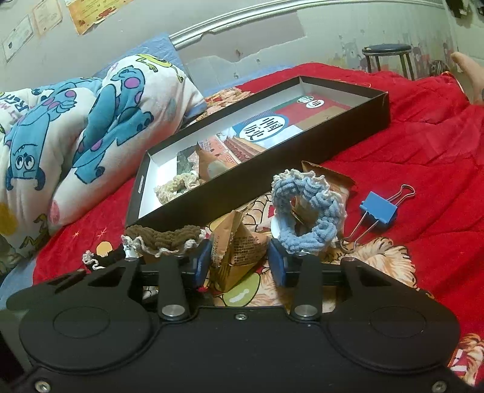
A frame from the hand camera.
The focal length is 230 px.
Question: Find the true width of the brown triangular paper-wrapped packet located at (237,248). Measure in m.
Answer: 0.034 meters

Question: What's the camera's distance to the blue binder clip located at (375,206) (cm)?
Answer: 13.5 centimeters

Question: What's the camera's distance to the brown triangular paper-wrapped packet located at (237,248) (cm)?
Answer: 13.1 centimeters

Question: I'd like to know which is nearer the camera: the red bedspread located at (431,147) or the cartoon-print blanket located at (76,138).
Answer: the red bedspread

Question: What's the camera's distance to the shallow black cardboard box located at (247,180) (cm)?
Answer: 20.6 centimeters

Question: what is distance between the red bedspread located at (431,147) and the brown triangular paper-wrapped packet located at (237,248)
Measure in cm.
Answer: 20.6 centimeters

